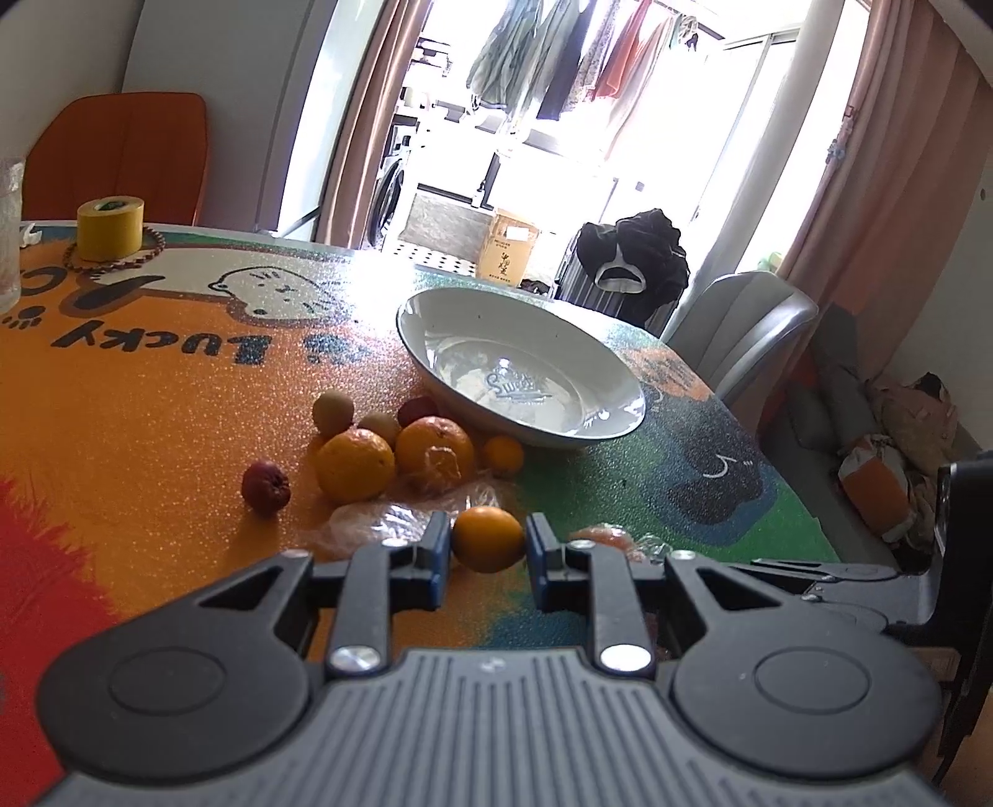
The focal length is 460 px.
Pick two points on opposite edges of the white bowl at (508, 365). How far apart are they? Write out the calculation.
Actual size ≈ 19.3 cm
Edge pixels: (397, 326), (644, 414)
Size in the image = √((644 - 397)² + (414 - 326)²) = 262 px
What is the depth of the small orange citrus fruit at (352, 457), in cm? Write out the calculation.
Actual size ≈ 3.4 cm
Edge pixels: (346, 431), (363, 499)
Size in the image = √((363 - 346)² + (499 - 431)²) = 70 px
Depth = focal length × actual size / size in the image = 460 × 3.4 / 70 = 22.3 cm
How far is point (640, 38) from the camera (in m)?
1.73
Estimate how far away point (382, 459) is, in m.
0.22
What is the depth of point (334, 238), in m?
1.24
